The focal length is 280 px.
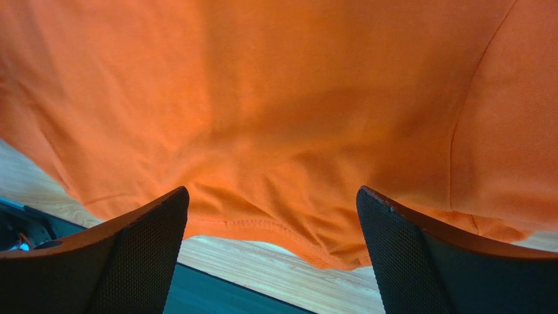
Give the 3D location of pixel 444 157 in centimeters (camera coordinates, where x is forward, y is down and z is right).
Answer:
(15.5, 0.1, 9.4)

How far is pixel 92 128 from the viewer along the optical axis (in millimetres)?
261

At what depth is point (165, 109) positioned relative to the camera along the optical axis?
0.216 metres

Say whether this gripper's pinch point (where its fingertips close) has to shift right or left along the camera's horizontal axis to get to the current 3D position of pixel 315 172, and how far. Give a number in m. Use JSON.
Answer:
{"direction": "right", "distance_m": 0.028}

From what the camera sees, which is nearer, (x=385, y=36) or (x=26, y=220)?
(x=385, y=36)

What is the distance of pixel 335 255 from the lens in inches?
8.23

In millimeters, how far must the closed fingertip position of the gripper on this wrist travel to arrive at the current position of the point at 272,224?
85

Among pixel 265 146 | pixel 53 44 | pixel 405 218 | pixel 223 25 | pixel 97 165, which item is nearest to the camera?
pixel 405 218

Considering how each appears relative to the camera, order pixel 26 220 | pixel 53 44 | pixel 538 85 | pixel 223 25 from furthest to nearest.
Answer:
1. pixel 26 220
2. pixel 53 44
3. pixel 223 25
4. pixel 538 85

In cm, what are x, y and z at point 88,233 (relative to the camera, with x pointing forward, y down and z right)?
(8.7, 2.4, -5.9)

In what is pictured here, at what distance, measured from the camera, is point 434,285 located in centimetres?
7.7

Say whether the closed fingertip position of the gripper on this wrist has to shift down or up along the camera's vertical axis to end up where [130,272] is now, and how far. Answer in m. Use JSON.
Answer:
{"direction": "down", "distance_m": 0.020}

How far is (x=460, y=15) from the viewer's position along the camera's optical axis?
12.4 cm

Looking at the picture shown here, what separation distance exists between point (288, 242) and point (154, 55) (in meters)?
0.174

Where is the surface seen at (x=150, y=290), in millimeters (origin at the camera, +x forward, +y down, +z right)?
(103, 50, -46)

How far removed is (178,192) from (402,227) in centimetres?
9.8

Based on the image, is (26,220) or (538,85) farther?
(26,220)

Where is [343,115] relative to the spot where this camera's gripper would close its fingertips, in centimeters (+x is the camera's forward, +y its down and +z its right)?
(1.6, -4.1, 4.1)

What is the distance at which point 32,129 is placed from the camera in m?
0.302

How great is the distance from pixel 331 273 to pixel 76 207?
0.322m

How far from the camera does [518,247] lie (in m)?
0.069

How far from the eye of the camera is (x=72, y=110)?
0.260m

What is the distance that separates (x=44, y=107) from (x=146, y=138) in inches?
4.98

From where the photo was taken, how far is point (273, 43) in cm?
16.0

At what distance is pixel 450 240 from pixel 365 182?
10.5 centimetres

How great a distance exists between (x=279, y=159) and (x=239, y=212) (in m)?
0.065

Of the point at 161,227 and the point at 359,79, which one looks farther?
the point at 359,79
